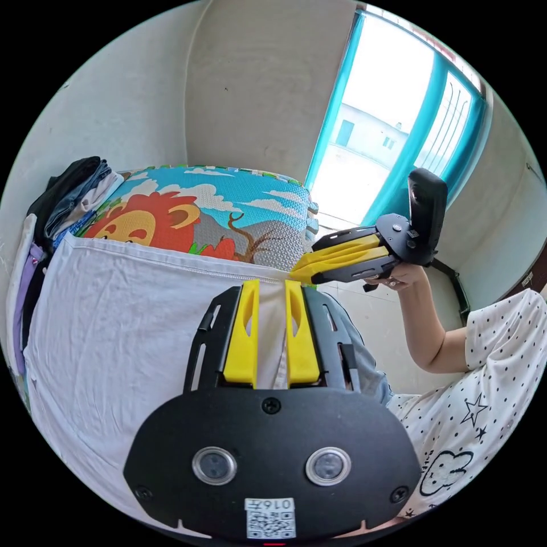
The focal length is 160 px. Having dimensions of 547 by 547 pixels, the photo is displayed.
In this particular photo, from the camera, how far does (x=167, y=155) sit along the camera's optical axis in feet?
2.615

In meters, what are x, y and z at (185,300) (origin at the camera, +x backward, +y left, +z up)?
(-0.214, 0.131, -0.031)

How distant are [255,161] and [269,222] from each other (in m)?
1.085

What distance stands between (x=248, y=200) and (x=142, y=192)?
13.66 inches

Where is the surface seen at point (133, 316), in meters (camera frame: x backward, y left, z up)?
(-0.185, 0.216, -0.057)

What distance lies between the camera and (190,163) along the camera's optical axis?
1.051 meters

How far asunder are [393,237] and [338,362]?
0.491 feet

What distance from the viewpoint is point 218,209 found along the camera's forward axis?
0.333m

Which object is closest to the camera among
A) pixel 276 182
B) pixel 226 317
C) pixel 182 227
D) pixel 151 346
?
pixel 226 317

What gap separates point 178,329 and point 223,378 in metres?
0.171

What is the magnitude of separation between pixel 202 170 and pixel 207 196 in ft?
0.606

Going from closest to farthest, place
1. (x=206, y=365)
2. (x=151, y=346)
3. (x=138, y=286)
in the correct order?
(x=206, y=365) < (x=151, y=346) < (x=138, y=286)

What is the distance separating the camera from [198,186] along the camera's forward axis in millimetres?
377

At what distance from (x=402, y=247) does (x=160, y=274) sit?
12.97 inches

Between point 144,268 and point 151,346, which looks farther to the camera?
point 144,268

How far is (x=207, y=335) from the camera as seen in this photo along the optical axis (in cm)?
7.7

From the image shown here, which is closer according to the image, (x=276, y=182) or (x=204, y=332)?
(x=204, y=332)

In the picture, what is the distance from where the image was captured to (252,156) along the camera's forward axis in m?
1.023

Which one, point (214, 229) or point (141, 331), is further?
point (214, 229)

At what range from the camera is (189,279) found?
0.232 meters

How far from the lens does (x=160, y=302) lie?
20.4cm

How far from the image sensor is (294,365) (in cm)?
6.5

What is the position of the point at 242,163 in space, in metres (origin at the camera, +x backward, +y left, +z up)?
(-1.074, 0.256, 0.919)
